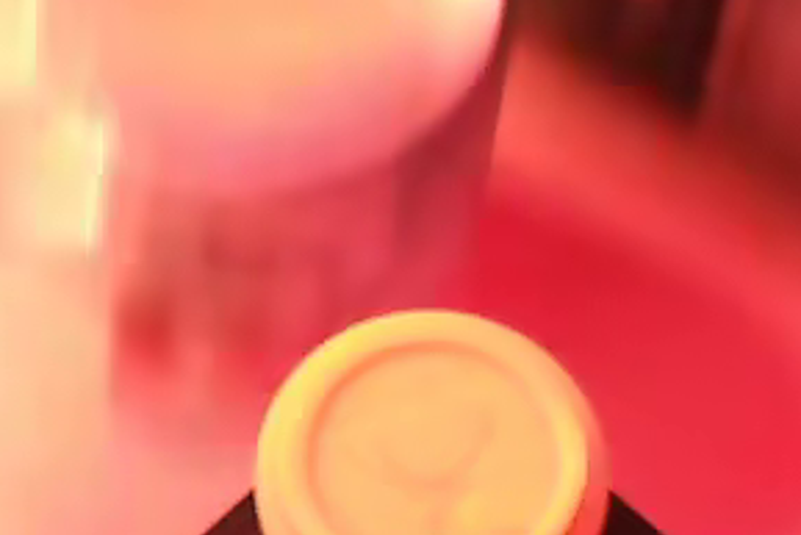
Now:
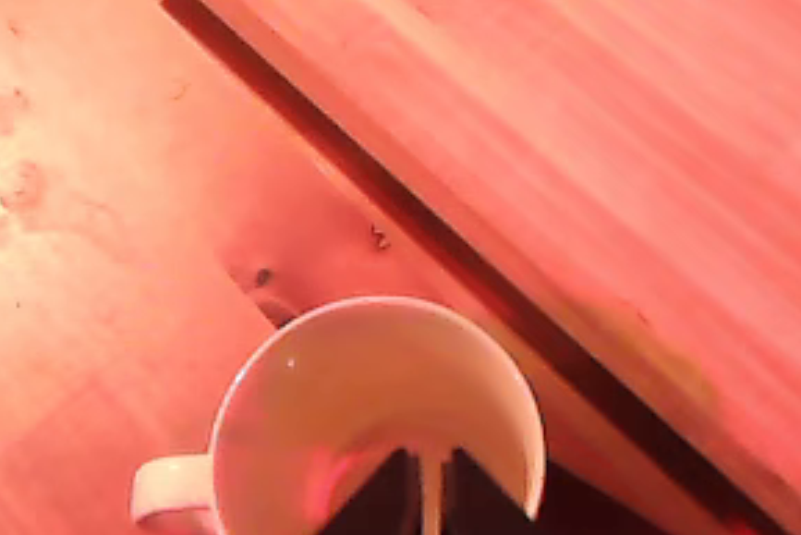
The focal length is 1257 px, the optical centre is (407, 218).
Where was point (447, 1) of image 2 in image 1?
out of view
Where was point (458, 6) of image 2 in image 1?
out of view
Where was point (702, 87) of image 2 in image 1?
out of view
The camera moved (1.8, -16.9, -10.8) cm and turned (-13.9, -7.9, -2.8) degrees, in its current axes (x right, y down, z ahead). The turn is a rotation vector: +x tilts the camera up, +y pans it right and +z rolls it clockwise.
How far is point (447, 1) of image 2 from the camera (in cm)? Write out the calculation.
Match in image 1: out of view, so can't triangulate
Depth ≈ 29.2 cm
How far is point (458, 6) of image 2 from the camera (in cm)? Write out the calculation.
Match in image 1: out of view, so can't triangulate
Depth ≈ 29.1 cm
